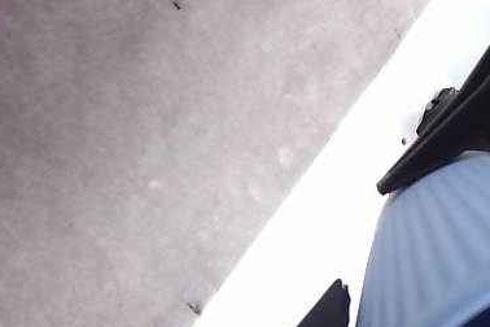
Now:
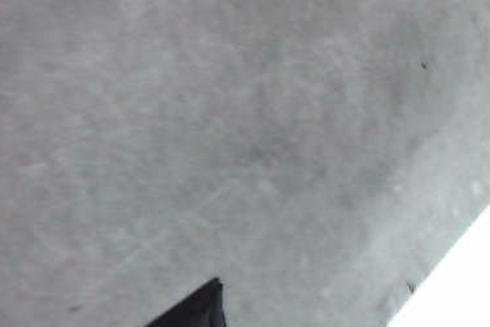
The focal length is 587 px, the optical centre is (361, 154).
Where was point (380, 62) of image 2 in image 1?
[95, 10]
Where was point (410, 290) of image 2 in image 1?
[196, 312]
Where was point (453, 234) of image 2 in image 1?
[255, 223]
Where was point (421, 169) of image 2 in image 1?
[194, 150]
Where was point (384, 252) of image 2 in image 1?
[145, 275]
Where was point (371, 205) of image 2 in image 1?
[112, 218]
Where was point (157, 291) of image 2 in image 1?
out of view
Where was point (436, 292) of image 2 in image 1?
[238, 303]
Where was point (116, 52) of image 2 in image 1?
out of view
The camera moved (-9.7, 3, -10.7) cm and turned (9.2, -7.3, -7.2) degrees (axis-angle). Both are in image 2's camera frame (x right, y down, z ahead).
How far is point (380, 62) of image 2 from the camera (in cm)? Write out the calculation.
Match in image 1: (95, 10)
Lens distortion: small
Corrected for the turn = (95, 10) rotated by (-9.2, 7.3, 7.2) degrees = (199, 86)
Disparity in x = 199 - 380 = -181 px
Pixels from centre = 199 - 361 = -162 px
Depth = (focal length * move right - pixels from centre * move ahead) / disparity = (587 * (-9.7) - (-162) * (-10.7)) / (-181) = (-5693.9 - 1733.4) / (-181) = -7427.3 / (-181) = 41.0 cm
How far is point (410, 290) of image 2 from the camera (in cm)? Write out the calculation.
Match in image 1: (196, 312)
Lens distortion: small
Corrected for the turn = (196, 312) rotated by (-9.2, 7.3, 7.2) degrees = (243, 393)
Disparity in x = 243 - 410 = -167 px
Pixels from centre = 243 - 361 = -118 px
Depth = (focal length * move right - pixels from centre * move ahead) / disparity = (587 * (-9.7) - (-118) * (-10.7)) / (-167) = (-5693.9 - 1262.6) / (-167) = -6956.5 / (-167) = 41.7 cm
